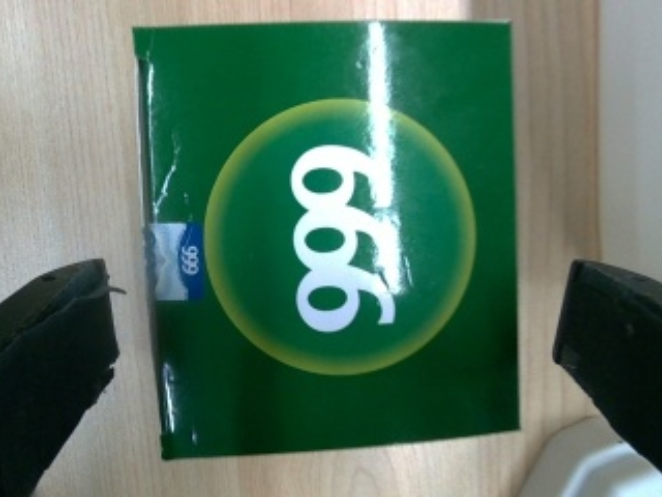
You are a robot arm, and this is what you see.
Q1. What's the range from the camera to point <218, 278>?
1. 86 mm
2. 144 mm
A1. 1. 86 mm

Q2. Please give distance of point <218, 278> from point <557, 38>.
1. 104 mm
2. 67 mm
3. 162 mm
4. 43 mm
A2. 3. 162 mm

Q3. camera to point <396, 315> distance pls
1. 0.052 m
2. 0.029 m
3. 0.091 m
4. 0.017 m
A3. 3. 0.091 m

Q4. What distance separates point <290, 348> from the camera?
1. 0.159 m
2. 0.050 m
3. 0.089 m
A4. 3. 0.089 m

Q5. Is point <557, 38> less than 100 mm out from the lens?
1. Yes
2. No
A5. 2. No

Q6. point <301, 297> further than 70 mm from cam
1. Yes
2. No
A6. 1. Yes

